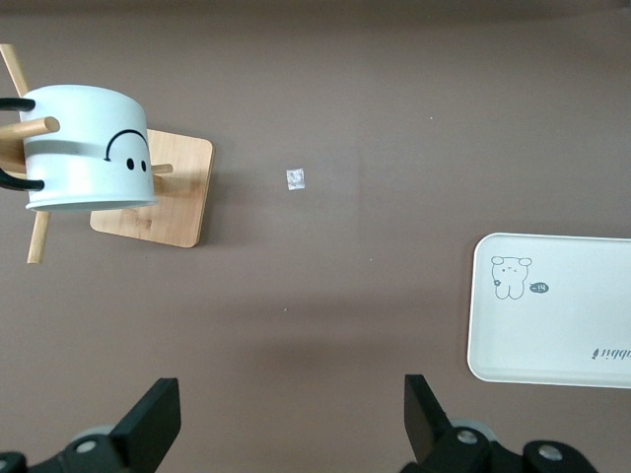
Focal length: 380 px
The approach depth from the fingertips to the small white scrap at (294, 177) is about 40.7 centimeters.
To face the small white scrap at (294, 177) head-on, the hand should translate 2.6 centimeters left and 11.9 centimeters up.
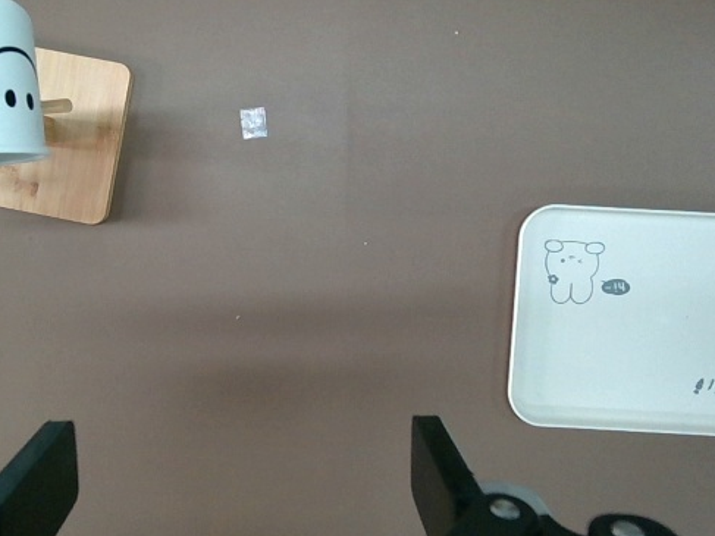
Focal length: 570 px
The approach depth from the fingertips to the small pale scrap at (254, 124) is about 40.6 centimeters.
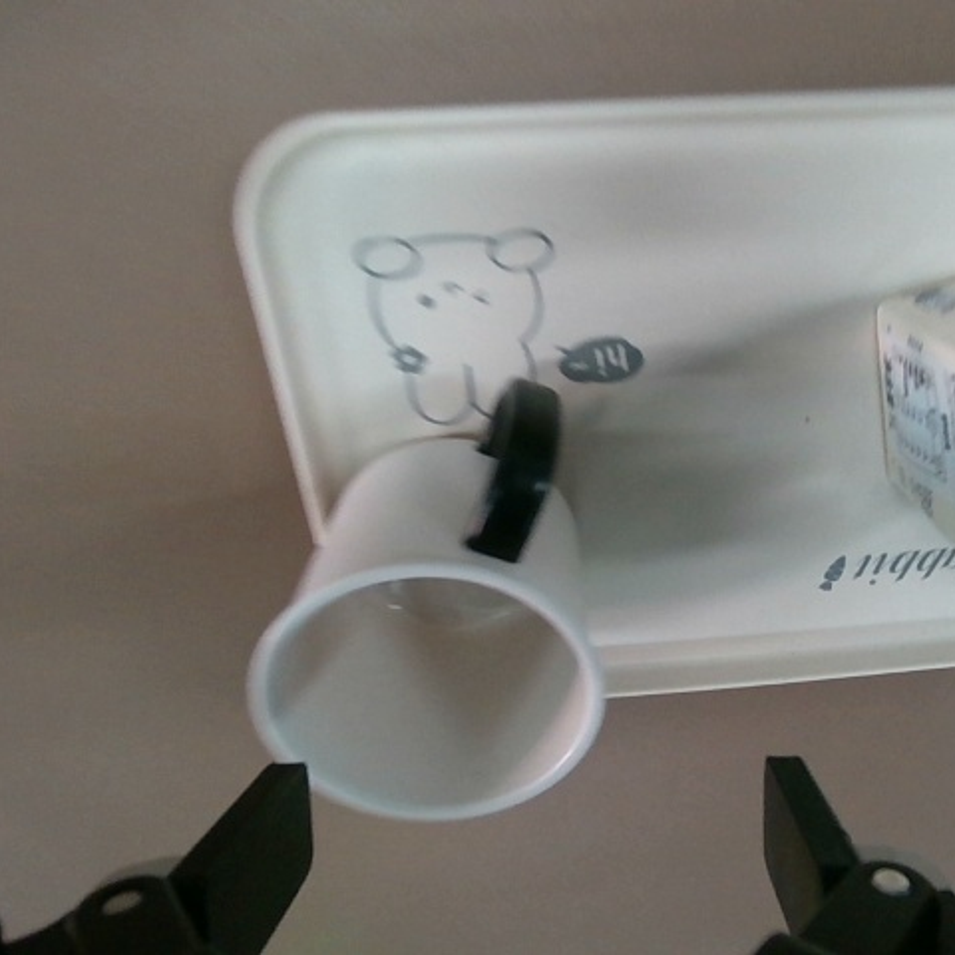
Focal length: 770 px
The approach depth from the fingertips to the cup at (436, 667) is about 11.5 centimeters.
